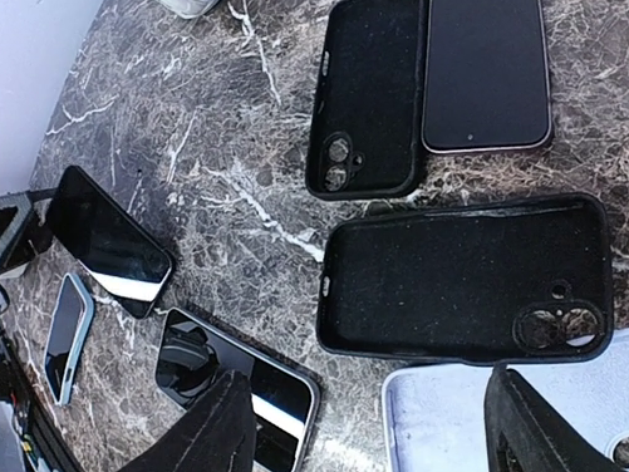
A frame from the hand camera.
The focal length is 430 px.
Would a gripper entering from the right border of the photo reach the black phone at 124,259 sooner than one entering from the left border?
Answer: no
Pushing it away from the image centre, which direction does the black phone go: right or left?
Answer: left
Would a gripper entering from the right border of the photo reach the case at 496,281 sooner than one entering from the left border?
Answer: yes
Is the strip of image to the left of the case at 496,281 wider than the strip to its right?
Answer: yes
